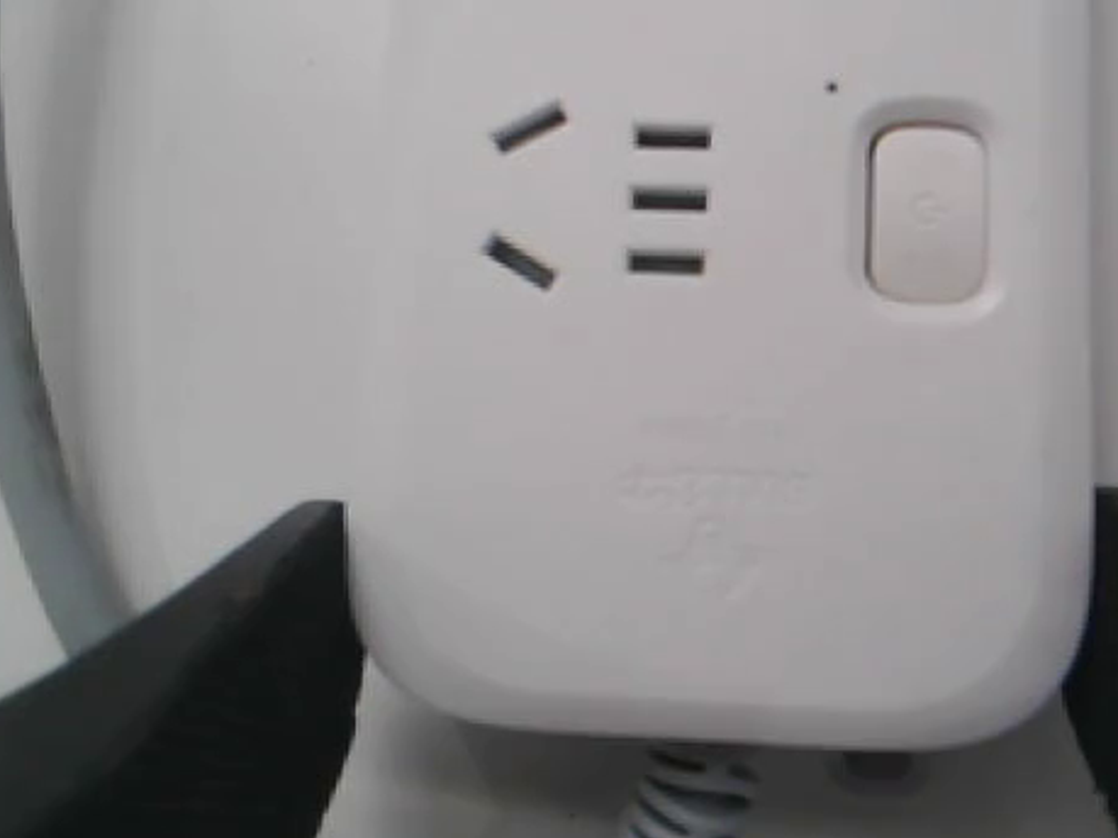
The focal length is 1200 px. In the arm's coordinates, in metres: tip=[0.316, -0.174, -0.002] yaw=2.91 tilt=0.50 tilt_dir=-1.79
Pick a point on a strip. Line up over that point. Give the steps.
Strip: pixel (734, 390)
Going straight down, the gripper lands at: (718, 630)
Error right in the image ~ 0.002 m
Error up in the image ~ 0.023 m
Image right, in the arm's axes = (cos(yaw), sin(yaw)) = (cos(2.91), sin(2.91)) = (-0.973, 0.230)
Image up, in the arm's axes = (-sin(yaw), cos(yaw)) = (-0.230, -0.973)
Move = error right * image right + error up * image up = 0.002 * (-0.973, 0.230) + 0.023 * (-0.230, -0.973) = (-0.007, -0.022) m
Target = tip + move = (0.316, -0.174) + (-0.007, -0.022) = (0.309, -0.196) m
Distance to move = sqrt((-0.007)**2 + (-0.022)**2) = 0.023 m
Lined up before moving (within 0.02 m)? 0.023 >= 0.02, so no
